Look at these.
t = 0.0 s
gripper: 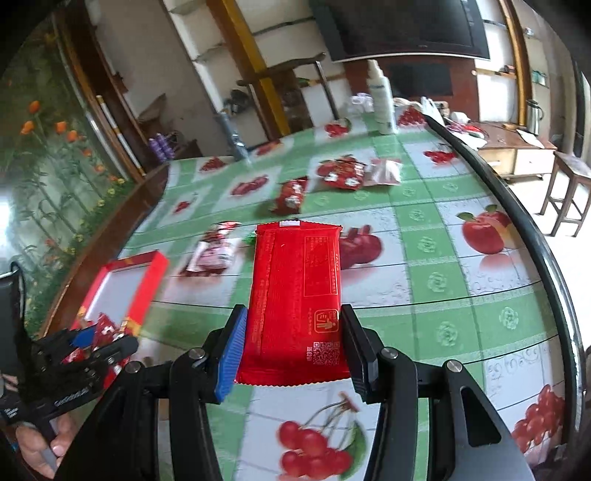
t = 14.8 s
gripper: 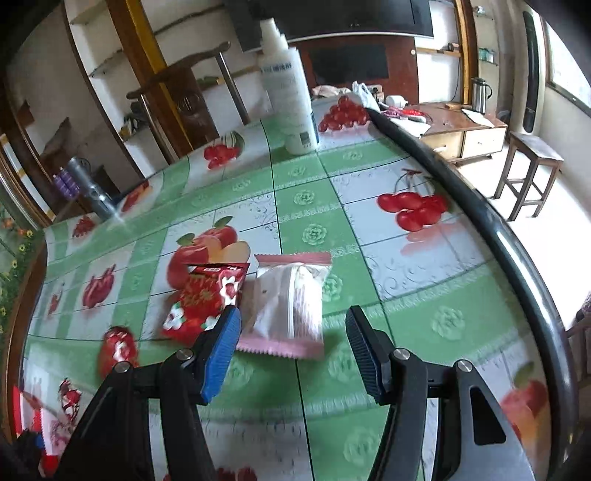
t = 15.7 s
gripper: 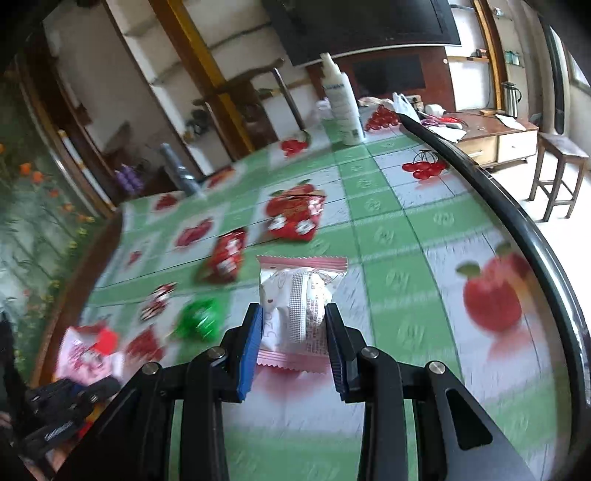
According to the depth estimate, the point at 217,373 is 2.7 inches from the camera.
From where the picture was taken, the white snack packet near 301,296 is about 4.5 inches away.
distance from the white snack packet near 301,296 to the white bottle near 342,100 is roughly 13.7 inches
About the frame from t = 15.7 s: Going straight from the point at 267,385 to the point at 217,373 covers 4.4 inches.
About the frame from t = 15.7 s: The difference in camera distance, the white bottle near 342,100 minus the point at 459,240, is 5.6 inches.
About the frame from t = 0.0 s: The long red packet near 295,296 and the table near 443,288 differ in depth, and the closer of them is the long red packet.
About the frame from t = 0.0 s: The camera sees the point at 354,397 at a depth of 5.6 inches.
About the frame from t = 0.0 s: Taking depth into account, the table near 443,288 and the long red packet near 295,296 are 5.8 inches apart.
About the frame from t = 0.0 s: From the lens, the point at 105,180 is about 40.2 inches away.
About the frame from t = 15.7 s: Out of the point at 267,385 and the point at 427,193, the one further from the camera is the point at 427,193.
